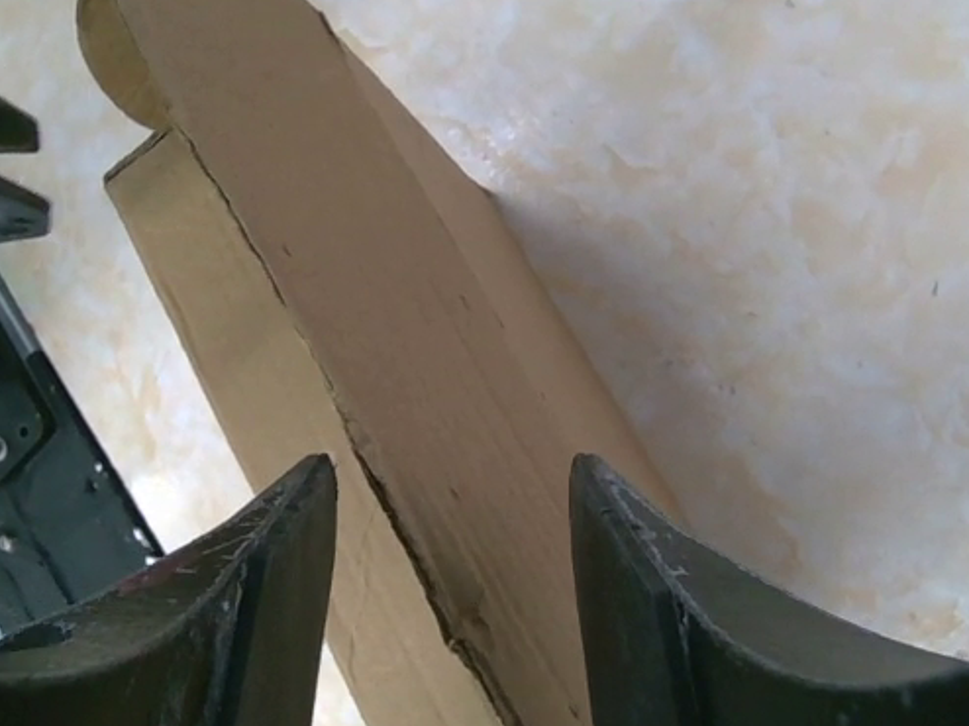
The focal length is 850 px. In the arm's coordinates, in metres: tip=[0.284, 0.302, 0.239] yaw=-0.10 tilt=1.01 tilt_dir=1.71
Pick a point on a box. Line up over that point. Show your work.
Box: pixel (385, 352)
Spot straight below the gripper: (486, 471)
Gap right in the picture ≈ -0.018 m
Gap up in the picture ≈ 0.023 m
Picture right, in the arm's axes = (cos(yaw), sin(yaw)) = (cos(-0.10), sin(-0.10)) = (0.995, -0.100)
Picture up, in the arm's axes = (-sin(yaw), cos(yaw)) = (0.100, 0.995)
Move = gap right · picture right + gap up · picture up = -0.018 · (0.995, -0.100) + 0.023 · (0.100, 0.995) = (-0.016, 0.025) m
Target = tip + move = (0.284, 0.302) + (-0.016, 0.025) = (0.268, 0.327) m
Distance to move = √((-0.016)² + 0.025²) = 0.030 m
Lined up to begin with (within 0.02 m)? 0.030 ≥ 0.02, so no
